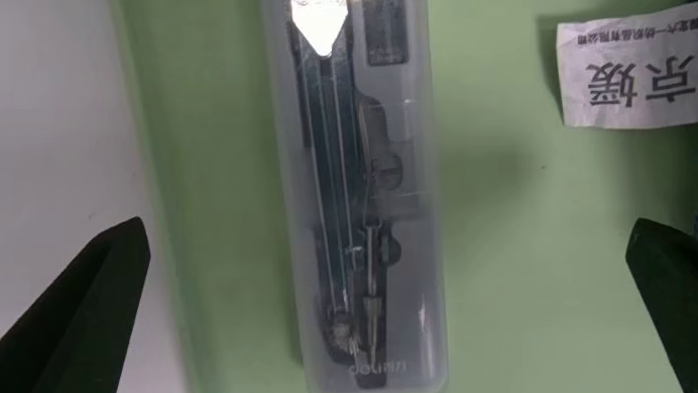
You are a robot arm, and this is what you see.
Prompt: Estimate the true distance between the surface at (222, 98) and the surface at (573, 137). I need it in cm. Number only.
Response: 8.6

Prompt: Let me know the depth of the surface at (598, 13). I need it in cm. Number only.
Response: 15.5

Prompt: From where this photo was taken, how far away is the surface at (232, 76)? I need it in cm. Number only.
Response: 16.0

Prompt: Tell me if the surface at (466, 362) is nearer to the camera than 10 cm. Reply YES or NO.
Response: NO

Prompt: What depth would a depth sensor at the camera report for the surface at (167, 189)? I need it in cm. Number only.
Response: 16.8

